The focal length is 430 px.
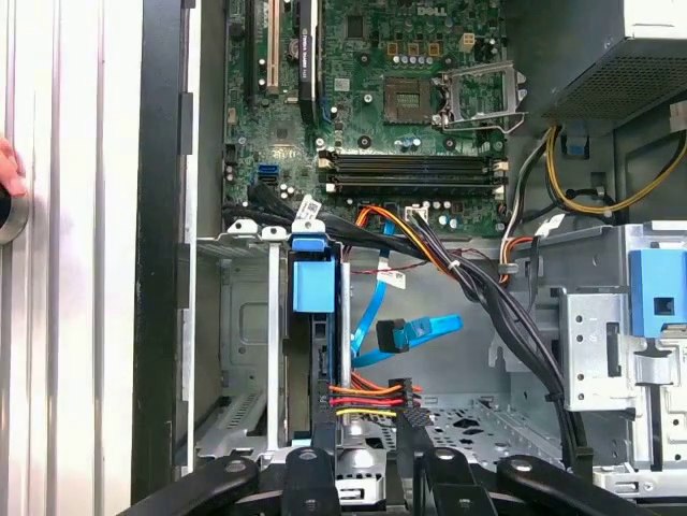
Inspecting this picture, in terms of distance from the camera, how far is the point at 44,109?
379mm

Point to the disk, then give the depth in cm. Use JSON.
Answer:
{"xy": [316, 288], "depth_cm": 22.1}

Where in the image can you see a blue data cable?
(413,332)

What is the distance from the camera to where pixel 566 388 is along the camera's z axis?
0.224 metres

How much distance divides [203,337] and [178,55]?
0.187 metres

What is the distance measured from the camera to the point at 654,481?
214 millimetres

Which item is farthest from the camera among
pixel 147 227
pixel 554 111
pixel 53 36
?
pixel 53 36

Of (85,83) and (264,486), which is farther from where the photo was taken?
(85,83)

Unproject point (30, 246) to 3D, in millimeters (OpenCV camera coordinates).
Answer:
(-274, -14, 372)

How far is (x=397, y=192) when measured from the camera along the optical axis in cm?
35.8

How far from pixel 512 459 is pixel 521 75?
0.331 meters

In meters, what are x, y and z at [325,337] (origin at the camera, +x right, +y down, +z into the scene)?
(-0.008, 0.039, 0.225)

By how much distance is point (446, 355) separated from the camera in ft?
1.248

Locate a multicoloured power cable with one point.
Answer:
(370, 400)

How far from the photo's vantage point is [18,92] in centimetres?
38.0

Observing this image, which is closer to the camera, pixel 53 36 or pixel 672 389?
pixel 672 389

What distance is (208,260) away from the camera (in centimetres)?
32.5

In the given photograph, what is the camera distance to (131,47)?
1.266 ft

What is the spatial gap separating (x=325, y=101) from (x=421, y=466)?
0.314 meters

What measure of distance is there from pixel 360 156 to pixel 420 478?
28.9cm
